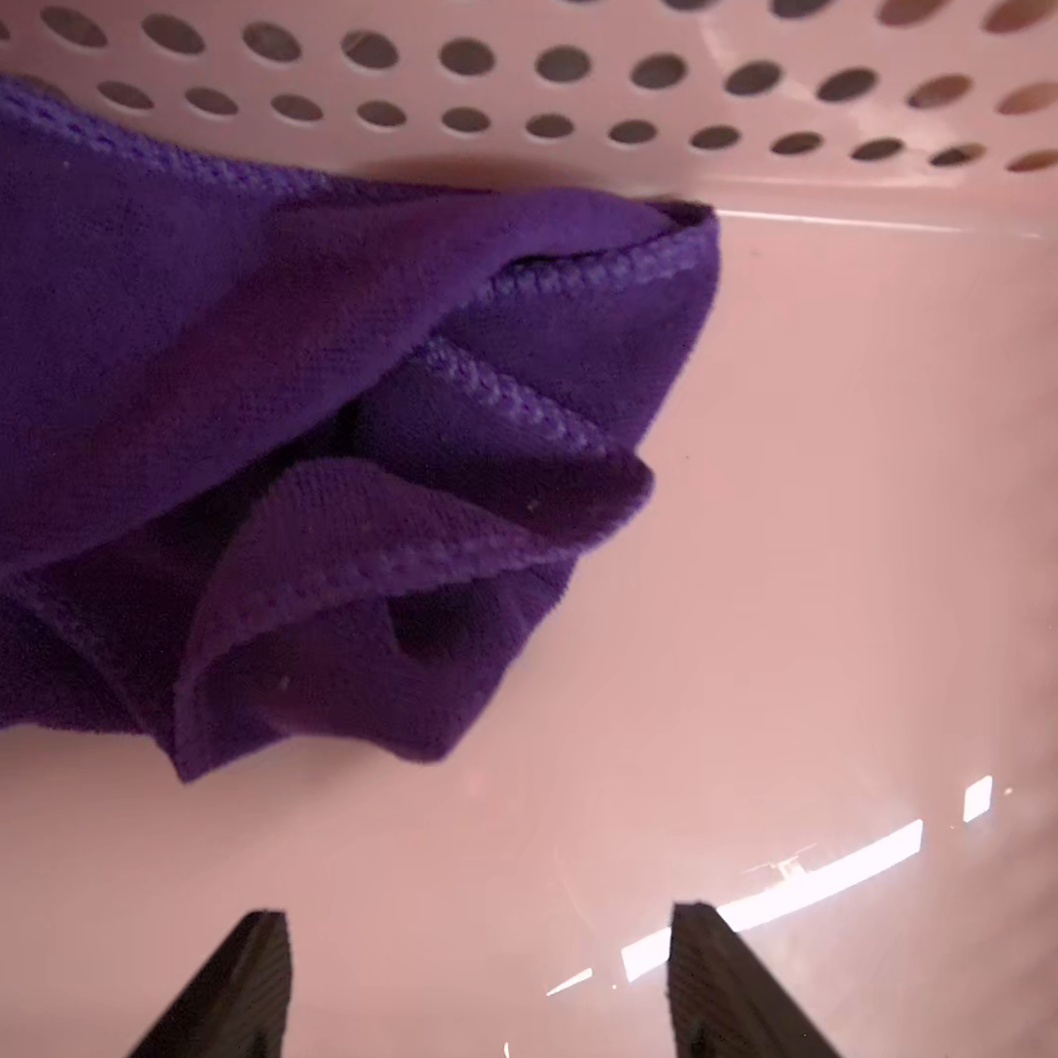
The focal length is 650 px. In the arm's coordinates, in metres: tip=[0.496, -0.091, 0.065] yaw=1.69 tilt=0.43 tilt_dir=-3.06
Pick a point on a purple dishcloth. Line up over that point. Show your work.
Purple dishcloth: pixel (126, 432)
Where the gripper would land: (477, 806)
Error right in the image ≈ -0.051 m
Error up in the image ≈ 0.069 m
Image right, in the arm's axes = (cos(yaw), sin(yaw)) = (cos(1.69), sin(1.69)) = (-0.119, 0.993)
Image up, in the arm's axes = (-sin(yaw), cos(yaw)) = (-0.993, -0.119)
Move = error right * image right + error up * image up = -0.051 * (-0.119, 0.993) + 0.069 * (-0.993, -0.119) = (-0.062, -0.059) m
New position = tip + move = (0.496, -0.091) + (-0.062, -0.059) = (0.434, -0.150) m
Distance to move = sqrt((-0.062)^2 + (-0.059)^2) = 0.086 m
Lined up before moving (within 0.02 m)? 0.086 >= 0.02, so no
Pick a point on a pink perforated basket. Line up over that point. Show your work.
Pink perforated basket: pixel (1006, 724)
Where the gripper would land: (477, 806)
Error right in the image ≈ 0.119 m
Error up in the image ≈ 0.015 m
Image right, in the arm's axes = (cos(yaw), sin(yaw)) = (cos(1.69), sin(1.69)) = (-0.119, 0.993)
Image up, in the arm's axes = (-sin(yaw), cos(yaw)) = (-0.993, -0.119)
Move = error right * image right + error up * image up = 0.119 * (-0.119, 0.993) + 0.015 * (-0.993, -0.119) = (-0.029, 0.116) m
New position = tip + move = (0.496, -0.091) + (-0.029, 0.116) = (0.467, 0.025) m
Distance to move = sqrt((-0.029)^2 + 0.116^2) = 0.120 m
Lined up before moving (within 0.02 m)? 0.120 >= 0.02, so no
